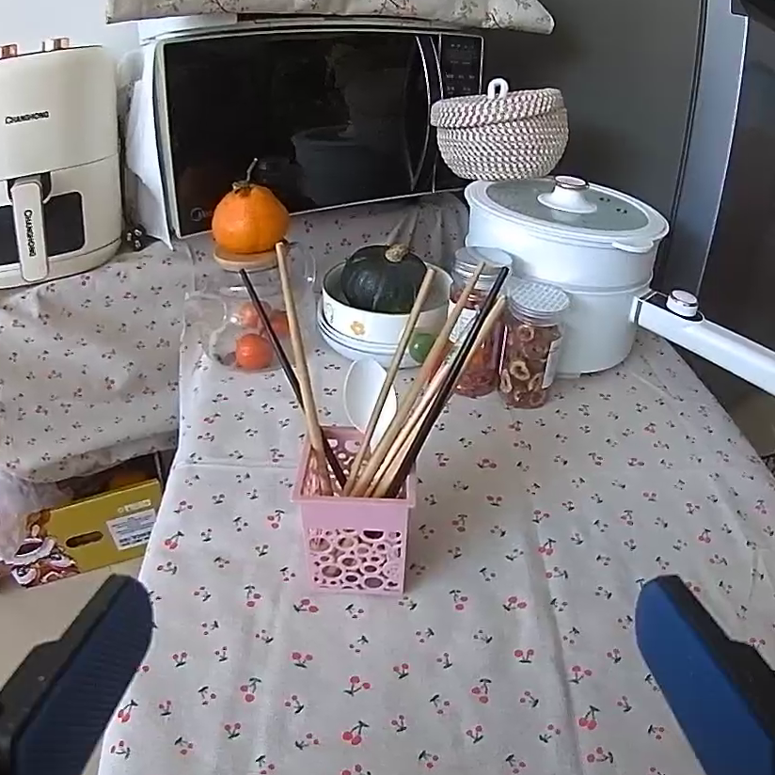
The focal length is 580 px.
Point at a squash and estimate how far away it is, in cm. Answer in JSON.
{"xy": [382, 277], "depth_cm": 61.0}
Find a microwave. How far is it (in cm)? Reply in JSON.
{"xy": [320, 108], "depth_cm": 63.9}
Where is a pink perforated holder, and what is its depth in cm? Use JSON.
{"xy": [351, 537], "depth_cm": 37.2}
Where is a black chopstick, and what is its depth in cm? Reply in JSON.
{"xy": [324, 434], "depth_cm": 40.7}
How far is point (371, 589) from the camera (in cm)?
40.5
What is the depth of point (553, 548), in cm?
44.5
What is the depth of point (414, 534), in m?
0.46
